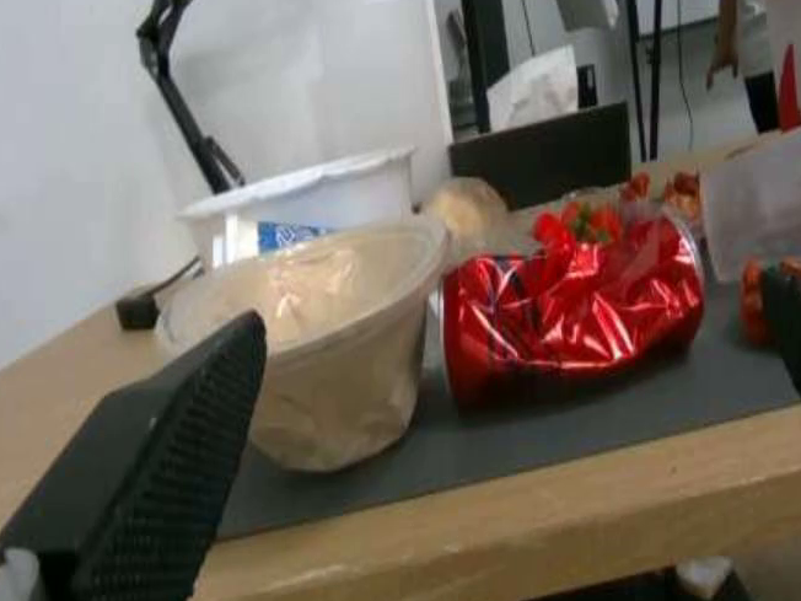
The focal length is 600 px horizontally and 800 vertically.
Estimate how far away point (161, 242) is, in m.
0.878
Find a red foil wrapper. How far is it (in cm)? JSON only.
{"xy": [575, 310], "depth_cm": 30.5}
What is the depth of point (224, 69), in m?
0.838
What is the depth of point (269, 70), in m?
0.839
